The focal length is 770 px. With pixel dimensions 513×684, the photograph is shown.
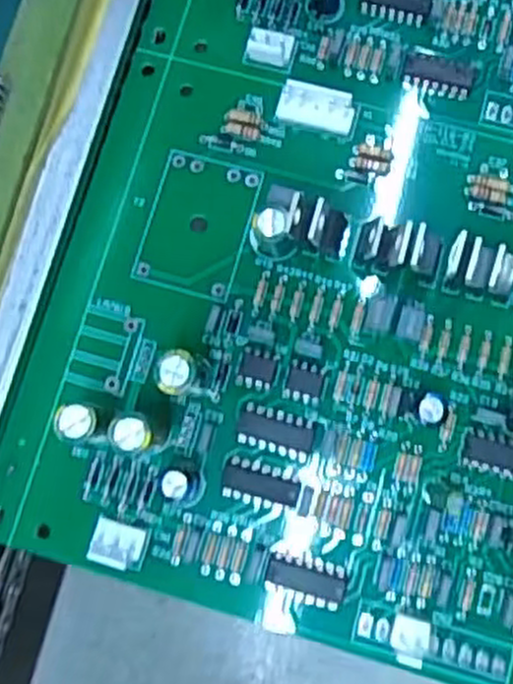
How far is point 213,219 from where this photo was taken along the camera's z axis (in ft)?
0.656

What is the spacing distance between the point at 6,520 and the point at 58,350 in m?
0.043

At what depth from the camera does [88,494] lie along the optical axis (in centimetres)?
19.5

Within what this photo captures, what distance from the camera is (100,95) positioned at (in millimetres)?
199

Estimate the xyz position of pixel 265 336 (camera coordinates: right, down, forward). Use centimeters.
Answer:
(0.2, -0.2, 19.4)

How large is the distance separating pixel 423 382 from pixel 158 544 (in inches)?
2.96

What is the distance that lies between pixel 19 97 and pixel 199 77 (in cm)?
4.7

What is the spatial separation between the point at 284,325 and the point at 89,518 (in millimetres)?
66

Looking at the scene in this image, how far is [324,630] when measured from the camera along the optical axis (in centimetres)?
18.8

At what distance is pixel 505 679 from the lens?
7.25 inches

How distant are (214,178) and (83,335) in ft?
0.172

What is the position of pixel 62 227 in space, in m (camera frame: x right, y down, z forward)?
(-0.049, -0.029, 0.197)

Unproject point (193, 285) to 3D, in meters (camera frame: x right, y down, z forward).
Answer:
(-0.016, -0.015, 0.198)

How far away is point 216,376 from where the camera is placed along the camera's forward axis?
0.195 m

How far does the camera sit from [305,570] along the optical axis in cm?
18.7

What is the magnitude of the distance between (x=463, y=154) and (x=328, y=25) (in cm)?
5.1

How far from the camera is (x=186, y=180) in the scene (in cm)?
20.1

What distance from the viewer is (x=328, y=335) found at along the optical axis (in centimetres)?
19.2
